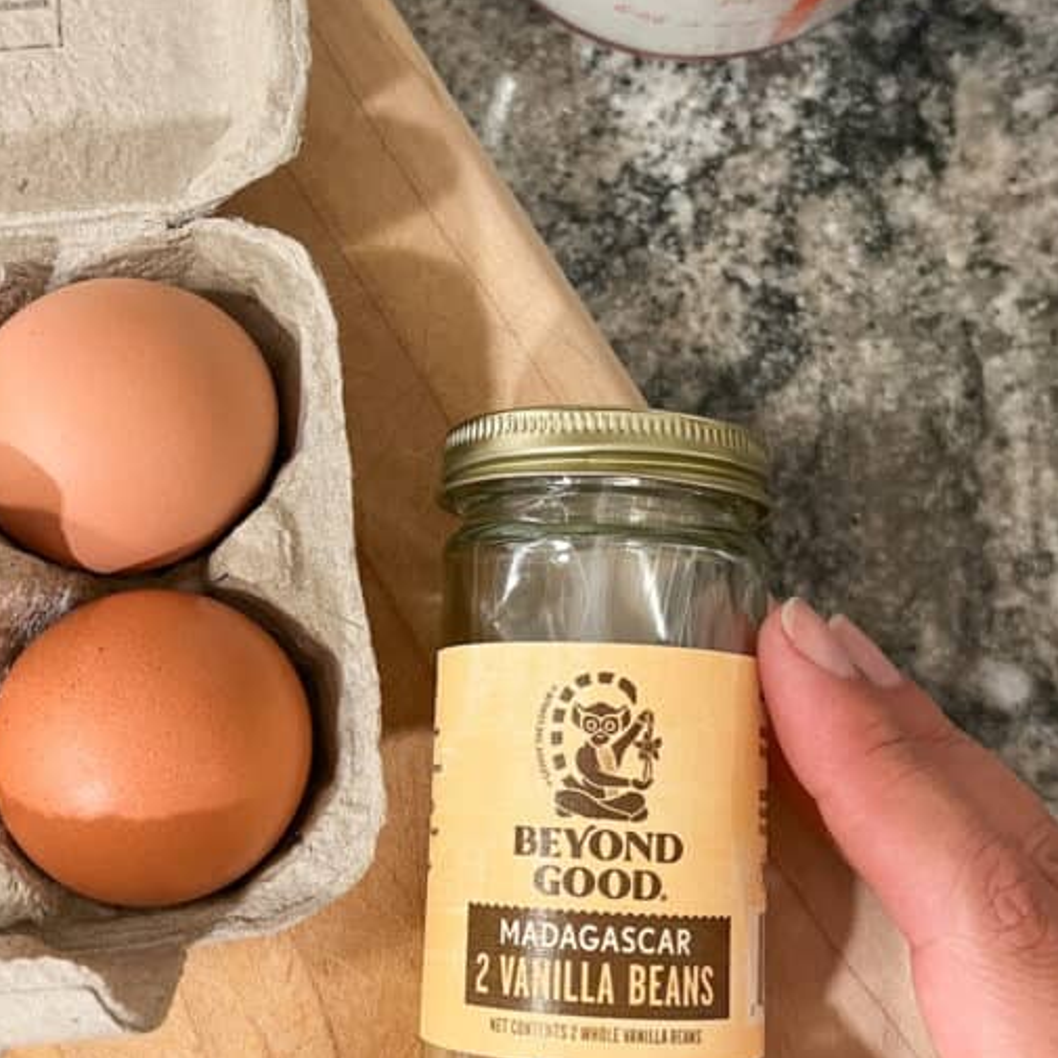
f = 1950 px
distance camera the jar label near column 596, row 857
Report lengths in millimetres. ~251 mm
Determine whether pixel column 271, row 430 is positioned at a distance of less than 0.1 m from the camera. no
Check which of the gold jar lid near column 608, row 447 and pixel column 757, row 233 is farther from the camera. pixel column 757, row 233
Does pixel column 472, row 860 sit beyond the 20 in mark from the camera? no
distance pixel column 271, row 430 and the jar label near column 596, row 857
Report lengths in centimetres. ~7.6 cm
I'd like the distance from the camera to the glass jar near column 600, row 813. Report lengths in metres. ~0.251 m
